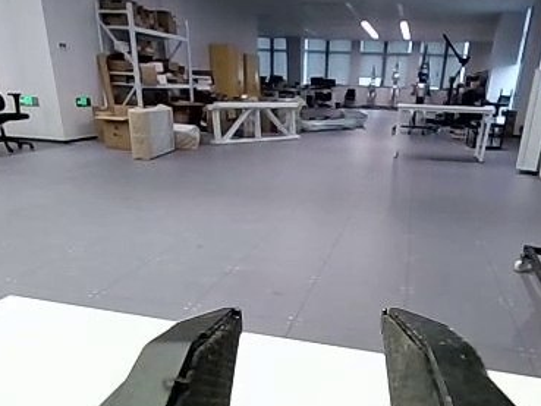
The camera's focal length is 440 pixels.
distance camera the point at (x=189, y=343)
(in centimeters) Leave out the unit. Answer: 7.4
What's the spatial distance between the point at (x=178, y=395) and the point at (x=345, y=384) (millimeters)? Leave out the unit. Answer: 330
